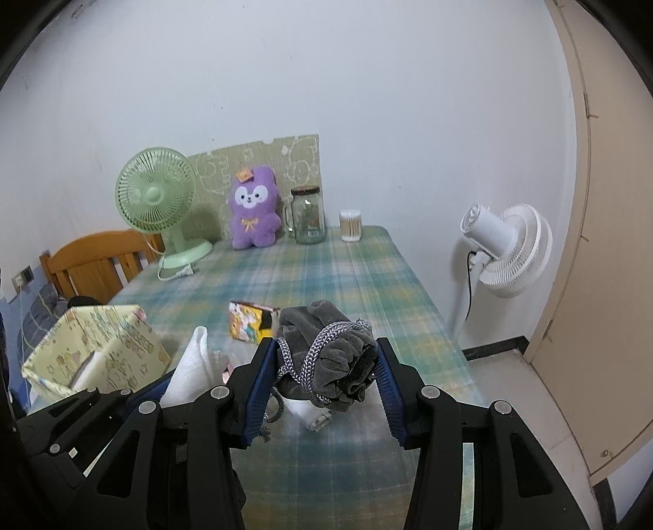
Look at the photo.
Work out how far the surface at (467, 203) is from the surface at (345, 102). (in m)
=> 0.490 metres
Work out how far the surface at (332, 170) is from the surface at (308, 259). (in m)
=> 0.287 metres
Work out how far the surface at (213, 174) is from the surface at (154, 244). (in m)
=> 0.312 metres
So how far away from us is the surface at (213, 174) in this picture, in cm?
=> 64.5 centimetres
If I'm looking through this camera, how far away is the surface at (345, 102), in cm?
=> 55.9 centimetres
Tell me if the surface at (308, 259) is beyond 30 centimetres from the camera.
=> Yep
